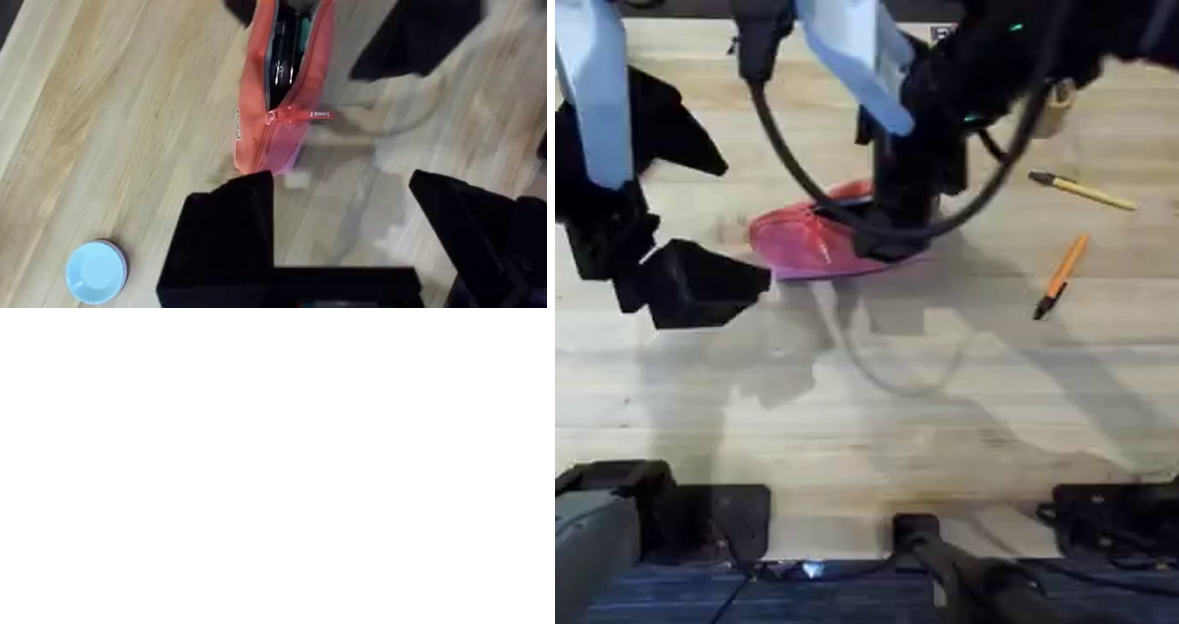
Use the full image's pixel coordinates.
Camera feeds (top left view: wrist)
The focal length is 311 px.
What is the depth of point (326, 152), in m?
0.403
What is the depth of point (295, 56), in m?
0.378
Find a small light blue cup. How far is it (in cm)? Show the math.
Position in the image: (96, 271)
Opposite edges: (65, 271), (128, 271)
Size in pixels = 128 − 65 = 63 px
True size ≈ 8.5 cm
Depth = focal length × true size ÷ size in pixels = 311 × 8.5 ÷ 63 = 42.0 cm
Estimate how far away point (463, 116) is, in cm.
39.1
